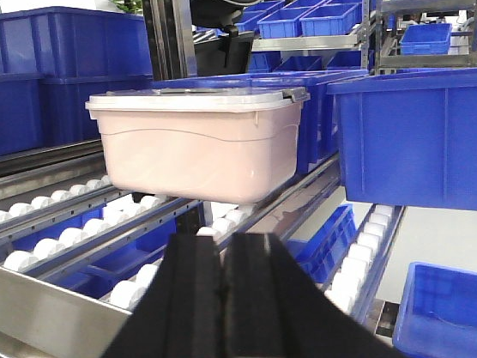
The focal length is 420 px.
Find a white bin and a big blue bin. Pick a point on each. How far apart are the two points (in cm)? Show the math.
White bin: at (199, 148), depth ≈ 58.2 cm
Big blue bin: at (424, 139), depth ≈ 54.2 cm
Gap in the image plane ≈ 28.6 cm
Depth gap = 58.2 - 54.2 = 4.0 cm
Distance = sqrt(gap in the image plane^2 + depth gap^2) = sqrt(28.6^2 + 4.0^2) = 28.9 cm
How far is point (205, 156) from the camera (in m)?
0.582
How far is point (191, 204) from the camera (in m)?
0.658
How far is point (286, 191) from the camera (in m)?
0.621
